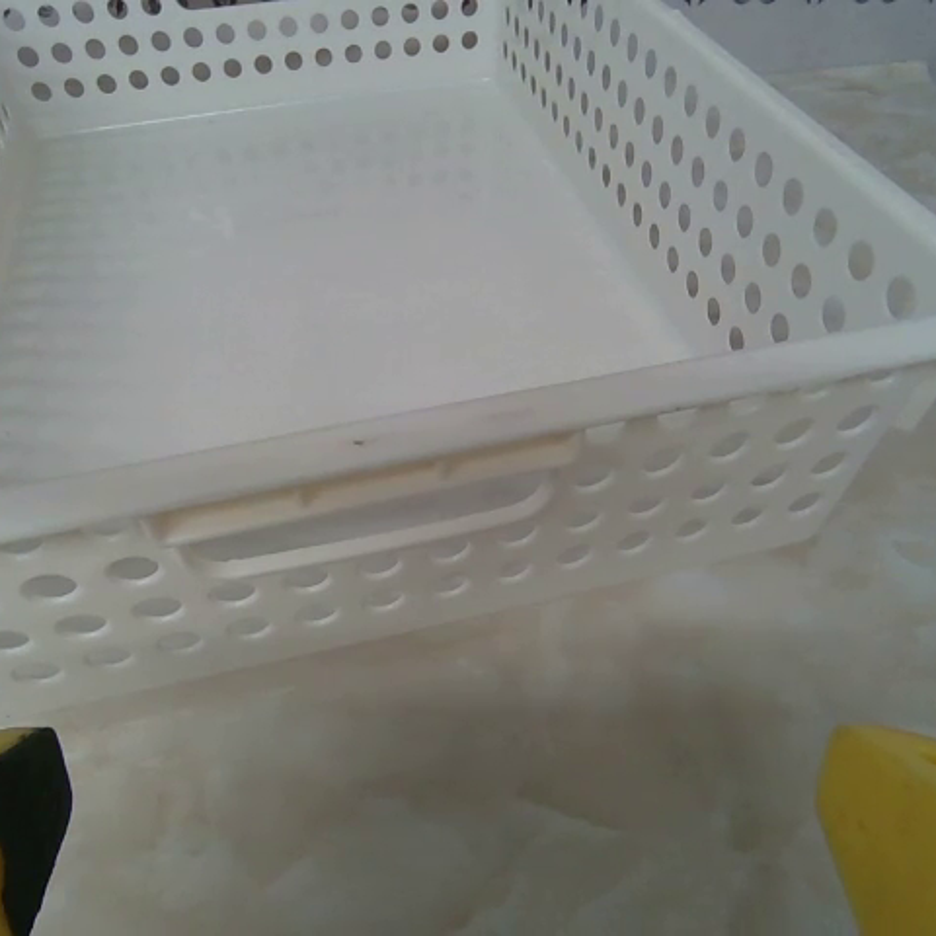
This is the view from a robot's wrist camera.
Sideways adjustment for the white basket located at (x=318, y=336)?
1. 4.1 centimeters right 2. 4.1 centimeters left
2

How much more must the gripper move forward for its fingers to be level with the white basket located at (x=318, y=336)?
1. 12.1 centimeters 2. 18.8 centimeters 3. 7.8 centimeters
2

